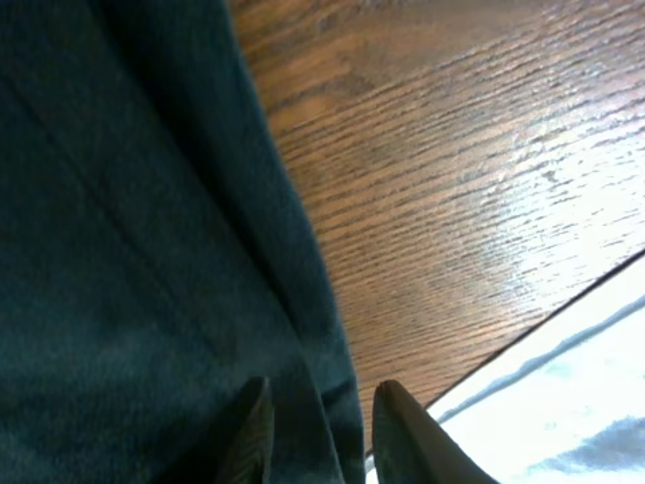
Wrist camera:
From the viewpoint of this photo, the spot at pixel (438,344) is 11.4 centimetres away.
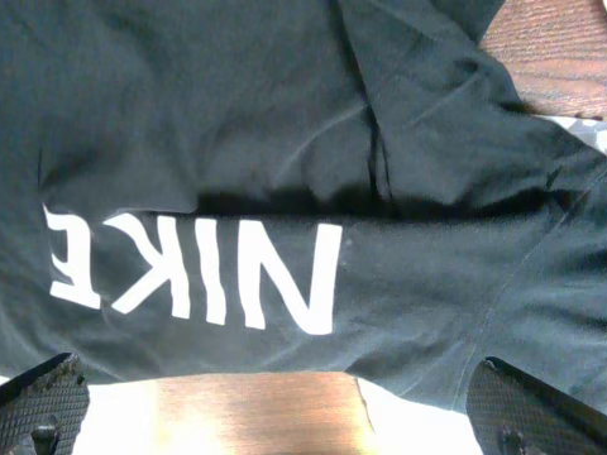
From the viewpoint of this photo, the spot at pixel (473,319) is 27.3 centimetres away.
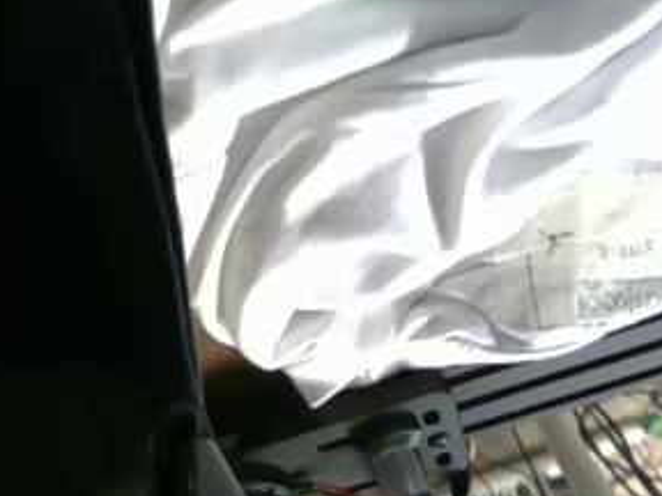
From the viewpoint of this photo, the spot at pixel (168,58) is 17.0 centimetres away.
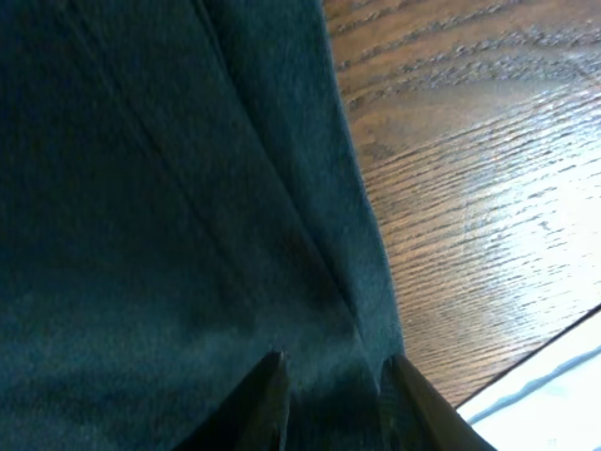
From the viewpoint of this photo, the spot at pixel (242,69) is 8.3 centimetres away.
